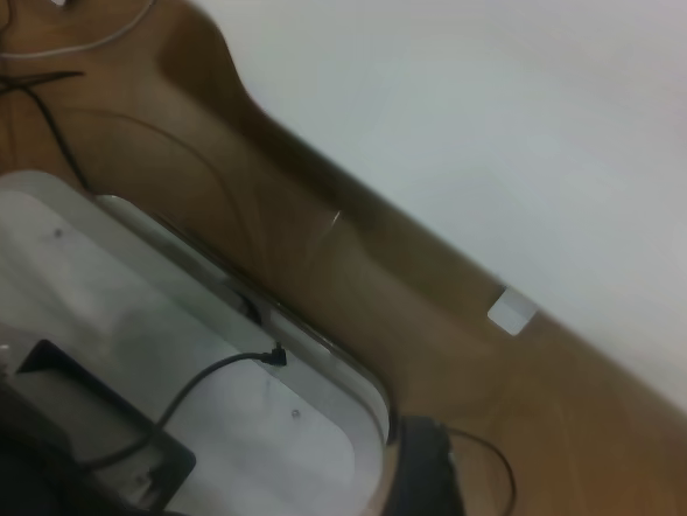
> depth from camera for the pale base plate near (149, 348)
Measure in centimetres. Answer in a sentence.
The distance from the camera to the pale base plate near (149, 348) is 69.9 cm.
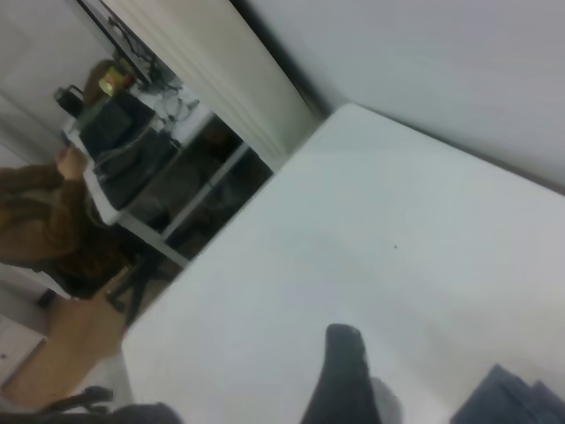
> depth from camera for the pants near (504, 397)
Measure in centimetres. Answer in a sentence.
The distance from the camera to the pants near (504, 397) is 46.8 cm.
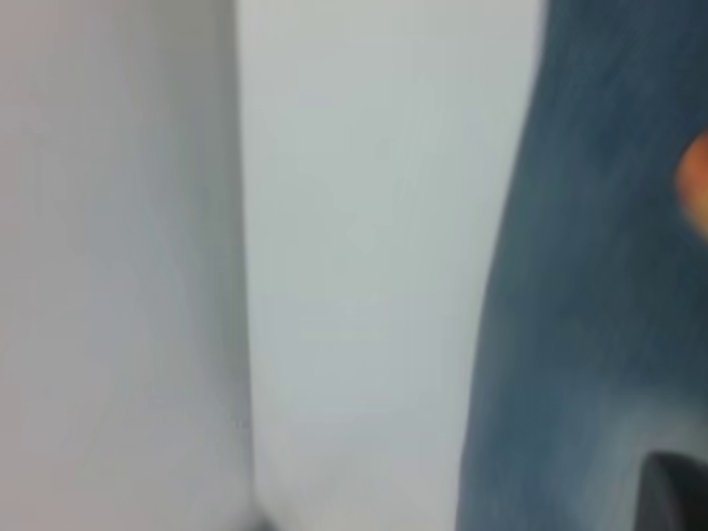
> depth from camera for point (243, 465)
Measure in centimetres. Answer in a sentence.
The distance from the camera to point (243, 465) is 78.8 cm.
